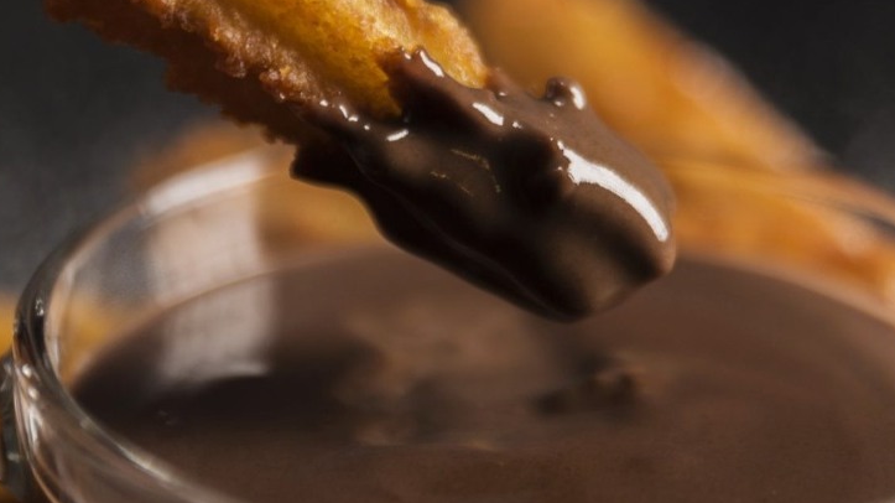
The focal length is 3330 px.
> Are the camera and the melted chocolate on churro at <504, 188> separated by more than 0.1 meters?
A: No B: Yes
B: Yes
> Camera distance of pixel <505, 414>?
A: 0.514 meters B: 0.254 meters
B: 0.254 meters
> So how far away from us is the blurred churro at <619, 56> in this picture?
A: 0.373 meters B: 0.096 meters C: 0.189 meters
A: 0.373 meters
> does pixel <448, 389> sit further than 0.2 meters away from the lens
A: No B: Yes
B: Yes
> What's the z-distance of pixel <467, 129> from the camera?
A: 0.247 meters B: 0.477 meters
A: 0.247 meters
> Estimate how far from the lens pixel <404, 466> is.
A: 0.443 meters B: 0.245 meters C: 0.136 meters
B: 0.245 meters
